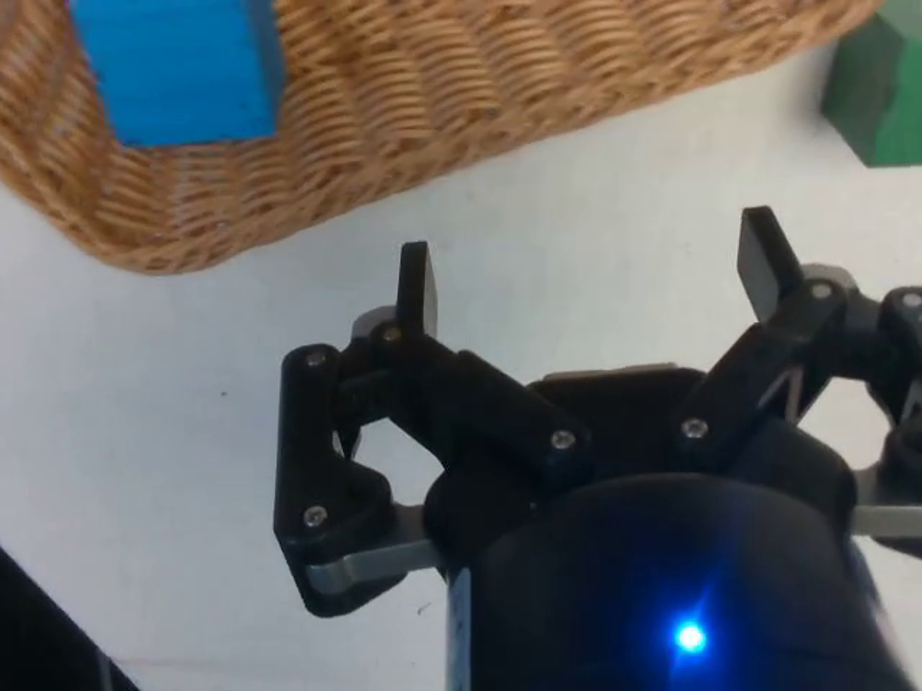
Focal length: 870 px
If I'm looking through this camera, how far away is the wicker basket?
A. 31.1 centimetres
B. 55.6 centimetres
A

